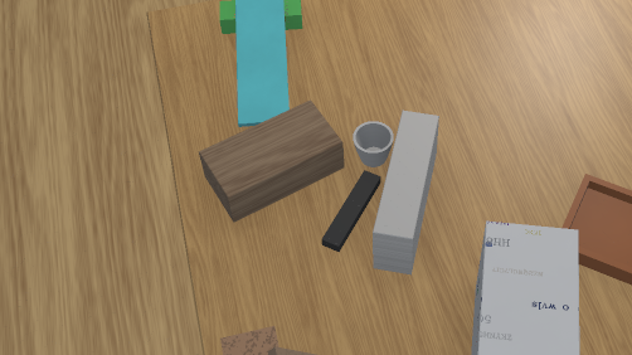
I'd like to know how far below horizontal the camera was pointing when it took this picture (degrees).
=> 54
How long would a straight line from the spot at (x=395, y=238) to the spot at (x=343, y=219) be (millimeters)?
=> 99
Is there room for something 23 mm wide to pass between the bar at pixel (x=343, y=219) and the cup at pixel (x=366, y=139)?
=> no
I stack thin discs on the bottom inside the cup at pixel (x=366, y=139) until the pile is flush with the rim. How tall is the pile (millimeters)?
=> 35
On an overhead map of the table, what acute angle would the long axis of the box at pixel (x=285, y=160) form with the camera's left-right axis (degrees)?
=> 30
